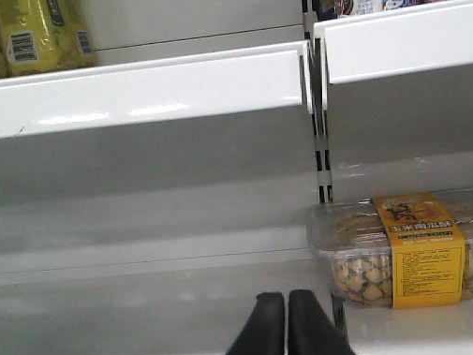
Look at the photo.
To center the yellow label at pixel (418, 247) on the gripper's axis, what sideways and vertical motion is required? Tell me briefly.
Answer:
It's 13.9cm right and 13.4cm down in the gripper's frame.
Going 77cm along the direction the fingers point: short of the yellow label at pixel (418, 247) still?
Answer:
no
